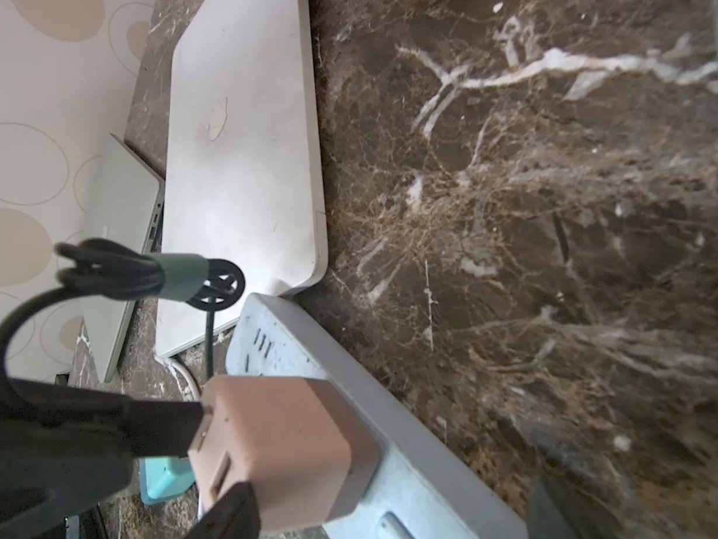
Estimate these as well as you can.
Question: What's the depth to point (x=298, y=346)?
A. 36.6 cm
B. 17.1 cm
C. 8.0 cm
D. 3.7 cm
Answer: B

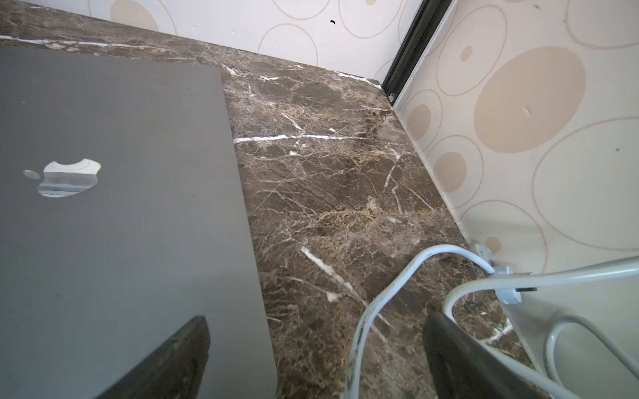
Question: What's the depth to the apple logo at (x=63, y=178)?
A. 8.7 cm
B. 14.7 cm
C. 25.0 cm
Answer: B

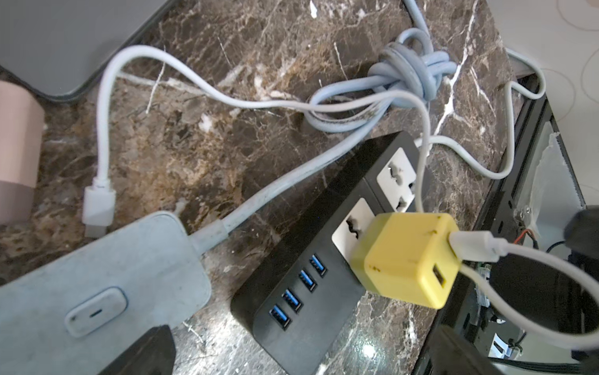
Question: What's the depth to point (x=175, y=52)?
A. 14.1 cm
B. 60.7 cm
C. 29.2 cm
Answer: A

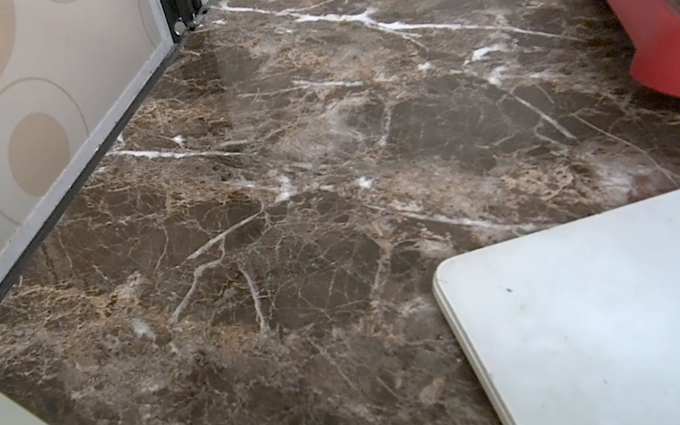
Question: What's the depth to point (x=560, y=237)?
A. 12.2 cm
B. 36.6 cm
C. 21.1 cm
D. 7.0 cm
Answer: C

